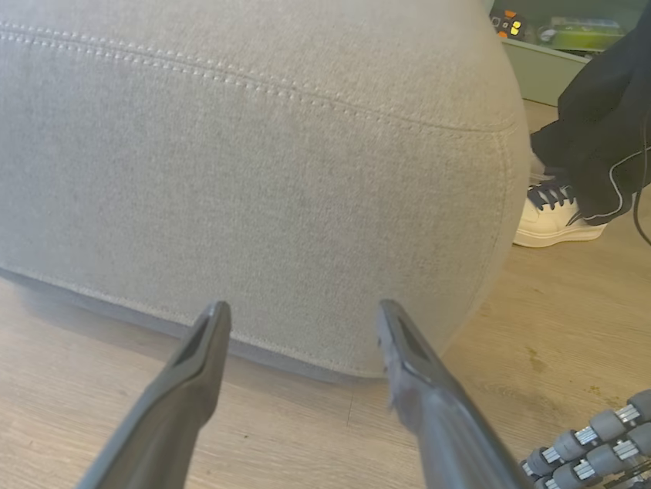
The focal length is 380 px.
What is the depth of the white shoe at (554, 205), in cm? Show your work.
Physical span ≈ 12.7 cm
Opposite edges: (551, 178), (560, 242)
Span in the image = √((560 − 551)² + (242 − 178)²) = 65 px
Depth = focal length × physical span ÷ span in the image = 380 × 12.7 ÷ 65 = 74.2 cm
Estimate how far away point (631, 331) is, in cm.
60.8
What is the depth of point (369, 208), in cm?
23.5
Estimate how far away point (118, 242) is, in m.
0.304
